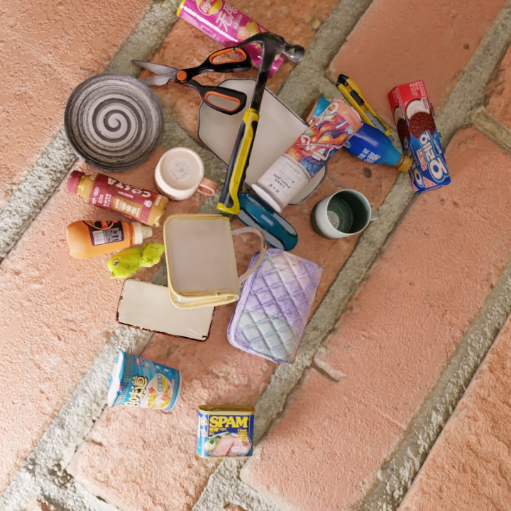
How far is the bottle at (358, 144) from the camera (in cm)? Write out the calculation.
Opposite edges: (313, 108), (410, 167)
Physical size across the view ≈ 21.2 cm
Size in pixels = sqrt((410 - 313)^2 + (167 - 108)^2) = 114 px
Focal length ≈ 650 px
Distance = focal length * physical size / size in pixels = 650 * 21.2 / 114 = 120.9 cm
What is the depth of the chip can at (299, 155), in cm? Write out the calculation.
Opposite edges: (351, 107), (264, 201)
Physical size across the view ≈ 22.5 cm
Size in pixels = sqrt((351 - 264)^2 + (201 - 107)^2) = 128 px
Distance = focal length * physical size / size in pixels = 650 * 22.5 / 128 = 114.3 cm
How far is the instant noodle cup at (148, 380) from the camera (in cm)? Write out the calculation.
Opposite edges: (109, 384), (181, 383)
Physical size across the view ≈ 12.3 cm
Size in pixels = sqrt((181 - 109)^2 + (384 - 383)^2) = 72 px
Distance = focal length * physical size / size in pixels = 650 * 12.3 / 72 = 111.0 cm
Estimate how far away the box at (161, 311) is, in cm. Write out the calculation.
Opposite edges: (119, 300), (211, 320)
Physical size across the view ≈ 16.6 cm
Size in pixels = sqrt((211 - 119)^2 + (320 - 300)^2) = 94 px
Distance = focal length * physical size / size in pixels = 650 * 16.6 / 94 = 114.8 cm
